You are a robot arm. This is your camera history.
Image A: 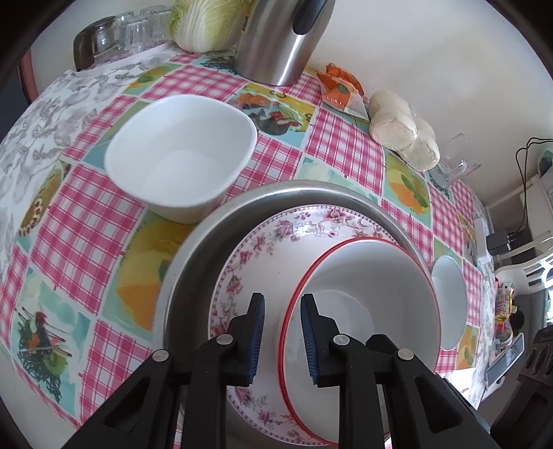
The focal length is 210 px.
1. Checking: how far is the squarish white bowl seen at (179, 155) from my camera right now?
The distance between the lens and the squarish white bowl seen at (179, 155) is 187 mm.
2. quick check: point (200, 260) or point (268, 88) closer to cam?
Between point (200, 260) and point (268, 88), the lens is nearest to point (200, 260).
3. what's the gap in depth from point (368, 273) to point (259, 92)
With point (368, 273) set to zero depth, point (259, 92) sits at 130 mm.
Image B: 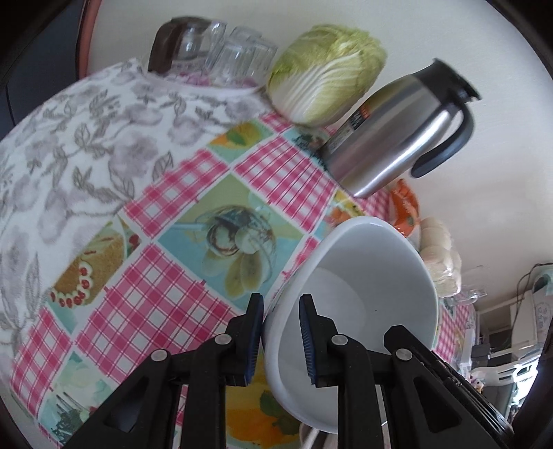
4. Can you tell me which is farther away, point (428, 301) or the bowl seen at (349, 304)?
Checking point (428, 301) against the bowl seen at (349, 304), the farther from the camera turns out to be the bowl seen at (349, 304).
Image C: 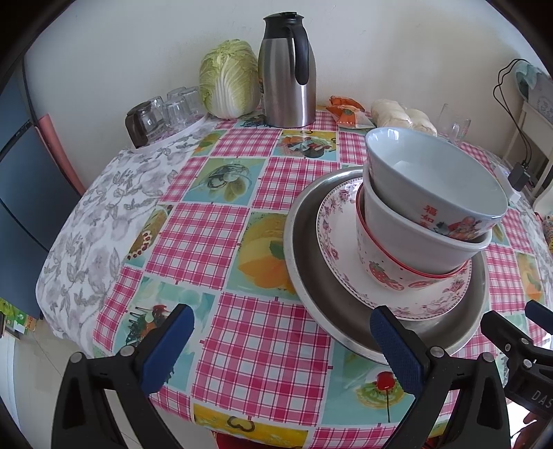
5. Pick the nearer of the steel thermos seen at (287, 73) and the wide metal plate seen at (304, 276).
Weighing the steel thermos seen at (287, 73) against the wide metal plate seen at (304, 276) for camera distance, the nearer is the wide metal plate.
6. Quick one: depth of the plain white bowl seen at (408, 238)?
The camera sees the plain white bowl seen at (408, 238) at a depth of 108 mm.
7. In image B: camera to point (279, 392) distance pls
In camera coordinates, point (279, 392) has a depth of 70 mm.
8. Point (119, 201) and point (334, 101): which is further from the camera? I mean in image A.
Between point (119, 201) and point (334, 101), the greater distance from the camera belongs to point (334, 101).
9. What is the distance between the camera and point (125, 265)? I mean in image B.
The picture puts point (125, 265) at a depth of 147 mm.
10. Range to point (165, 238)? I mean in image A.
The picture puts point (165, 238) at a depth of 163 mm.
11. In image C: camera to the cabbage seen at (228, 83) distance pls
Looking through the camera, the cabbage seen at (228, 83) is about 360 mm away.
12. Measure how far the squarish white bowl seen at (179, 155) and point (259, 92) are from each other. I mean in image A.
The vector from the squarish white bowl seen at (179, 155) to point (259, 92) has a length of 173 mm.
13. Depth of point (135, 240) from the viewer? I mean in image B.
Measured from the camera, point (135, 240) is 159 mm away.
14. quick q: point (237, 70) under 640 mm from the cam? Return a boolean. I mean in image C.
True
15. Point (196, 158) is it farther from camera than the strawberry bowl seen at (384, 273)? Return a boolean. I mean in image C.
True
